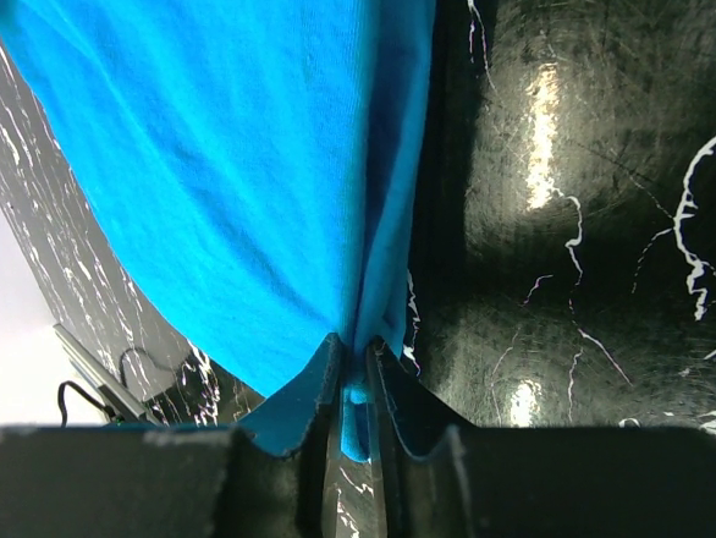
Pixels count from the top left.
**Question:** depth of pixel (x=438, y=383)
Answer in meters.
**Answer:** 0.163 meters

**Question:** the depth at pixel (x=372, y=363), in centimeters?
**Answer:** 12.7 centimeters

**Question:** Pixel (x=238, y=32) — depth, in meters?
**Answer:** 0.111 meters

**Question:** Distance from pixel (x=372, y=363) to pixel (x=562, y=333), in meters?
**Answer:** 0.050 meters

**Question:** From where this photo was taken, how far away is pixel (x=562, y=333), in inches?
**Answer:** 4.8 inches

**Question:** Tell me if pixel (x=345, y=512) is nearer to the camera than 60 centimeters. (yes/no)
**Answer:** Yes

